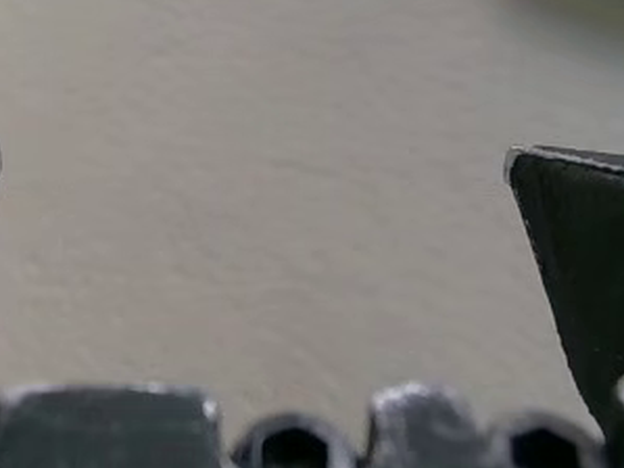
Is point (x=259, y=174) less than 20 cm from the camera?
A) No
B) Yes
Answer: B)
What's the distance to point (x=138, y=270) from the camera position?
A) 34.0 cm
B) 16.2 cm
C) 7.7 cm
Answer: B)
Depth estimate for point (x=218, y=109), please.
A) 17.2 cm
B) 7.9 cm
C) 25.4 cm
D) 11.6 cm
Answer: A)
